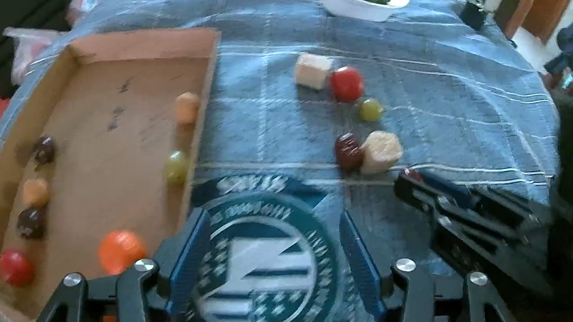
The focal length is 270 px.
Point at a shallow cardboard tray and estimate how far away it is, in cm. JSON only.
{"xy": [105, 100], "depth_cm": 22.7}
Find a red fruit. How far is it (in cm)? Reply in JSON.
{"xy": [346, 79], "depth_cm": 23.3}
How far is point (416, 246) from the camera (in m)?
0.173
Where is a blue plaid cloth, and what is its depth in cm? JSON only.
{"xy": [470, 112], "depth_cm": 26.1}
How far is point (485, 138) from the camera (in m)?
0.238
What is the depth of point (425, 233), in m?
0.178
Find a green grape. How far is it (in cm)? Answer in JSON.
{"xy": [176, 168], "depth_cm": 18.0}
